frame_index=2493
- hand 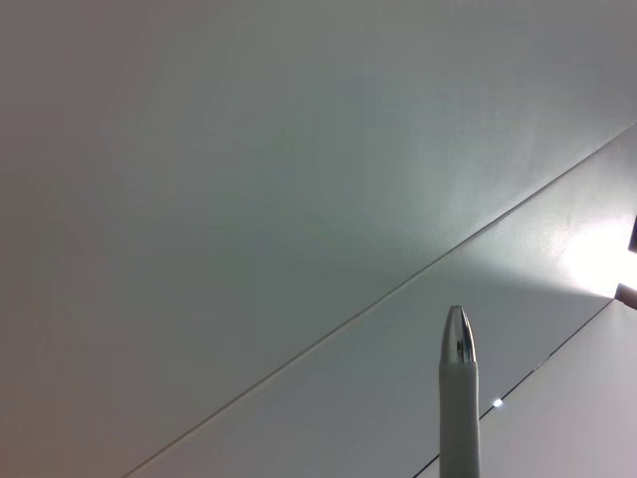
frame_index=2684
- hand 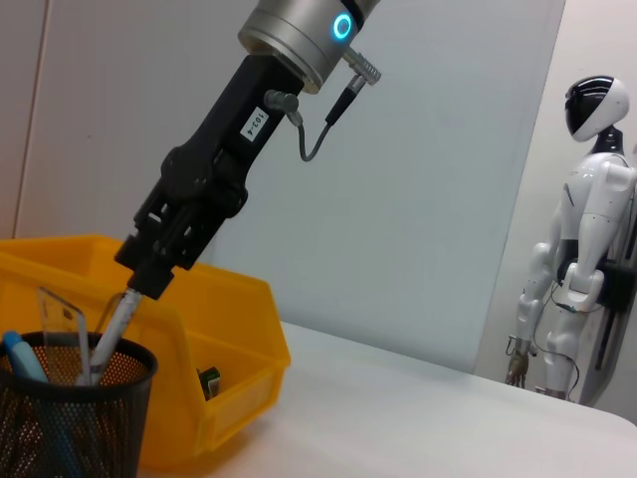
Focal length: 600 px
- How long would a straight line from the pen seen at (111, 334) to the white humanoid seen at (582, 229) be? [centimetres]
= 182.7
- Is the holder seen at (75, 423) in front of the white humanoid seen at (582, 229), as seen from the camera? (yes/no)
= Yes
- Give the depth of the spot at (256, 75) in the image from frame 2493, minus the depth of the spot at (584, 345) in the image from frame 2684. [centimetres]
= -157.0
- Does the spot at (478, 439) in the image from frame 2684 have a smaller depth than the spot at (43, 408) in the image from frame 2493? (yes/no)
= No
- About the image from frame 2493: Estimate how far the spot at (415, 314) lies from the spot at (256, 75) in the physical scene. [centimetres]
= 39.8
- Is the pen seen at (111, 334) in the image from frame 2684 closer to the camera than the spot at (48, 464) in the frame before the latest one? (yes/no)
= Yes
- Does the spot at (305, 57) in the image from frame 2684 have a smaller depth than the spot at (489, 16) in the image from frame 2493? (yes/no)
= Yes
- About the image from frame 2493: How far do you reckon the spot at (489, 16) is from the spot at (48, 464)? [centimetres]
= 54.0
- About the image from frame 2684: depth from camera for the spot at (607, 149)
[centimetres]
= 200.8
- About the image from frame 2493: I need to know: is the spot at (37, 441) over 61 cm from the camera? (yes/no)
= No
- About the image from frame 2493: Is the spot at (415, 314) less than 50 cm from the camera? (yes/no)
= No
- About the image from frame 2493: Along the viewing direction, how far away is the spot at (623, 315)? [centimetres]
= 121.8
